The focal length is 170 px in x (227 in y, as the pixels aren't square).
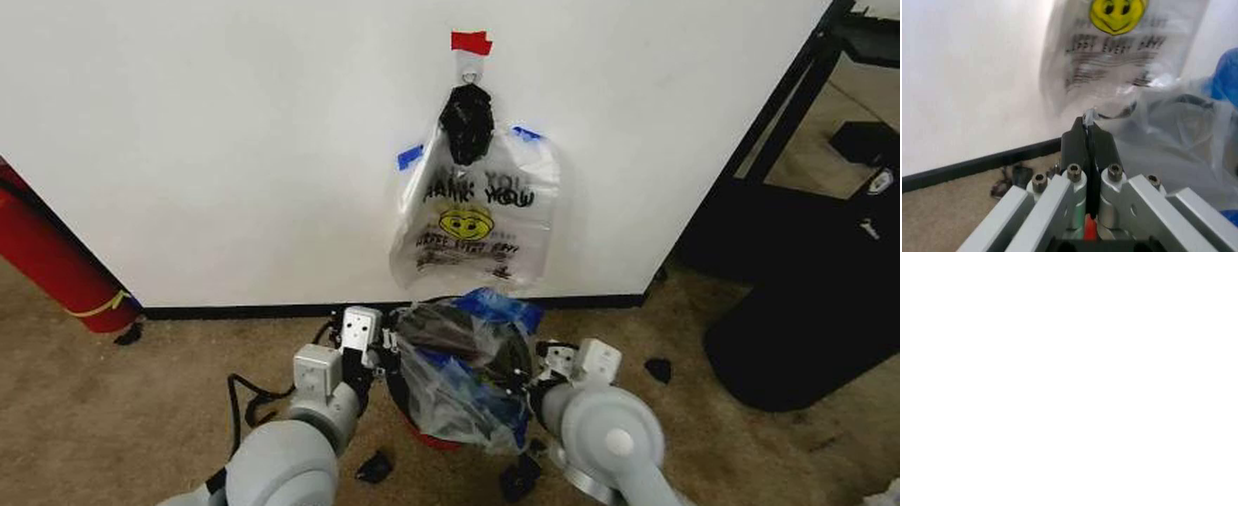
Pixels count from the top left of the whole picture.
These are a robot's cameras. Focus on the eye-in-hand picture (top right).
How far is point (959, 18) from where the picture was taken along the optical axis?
28.8 centimetres

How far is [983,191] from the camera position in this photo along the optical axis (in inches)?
19.94

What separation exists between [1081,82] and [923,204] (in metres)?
0.52

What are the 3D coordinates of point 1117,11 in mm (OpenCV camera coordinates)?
(92, -166, 323)

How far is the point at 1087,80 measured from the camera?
0.41 m

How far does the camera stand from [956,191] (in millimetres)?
504

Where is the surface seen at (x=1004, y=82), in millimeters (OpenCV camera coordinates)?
(-144, -76, 381)

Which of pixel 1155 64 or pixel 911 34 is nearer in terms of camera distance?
pixel 911 34

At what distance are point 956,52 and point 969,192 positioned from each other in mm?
323

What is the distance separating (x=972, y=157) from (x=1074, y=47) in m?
0.38

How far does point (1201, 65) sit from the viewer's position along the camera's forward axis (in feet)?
1.76

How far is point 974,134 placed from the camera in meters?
0.45

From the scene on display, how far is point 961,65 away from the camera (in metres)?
0.34

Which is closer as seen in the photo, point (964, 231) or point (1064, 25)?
point (1064, 25)

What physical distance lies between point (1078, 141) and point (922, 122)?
1.445 feet

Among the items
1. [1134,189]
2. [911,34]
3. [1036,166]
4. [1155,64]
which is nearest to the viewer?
[1134,189]

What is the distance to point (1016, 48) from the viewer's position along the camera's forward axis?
34.4 centimetres
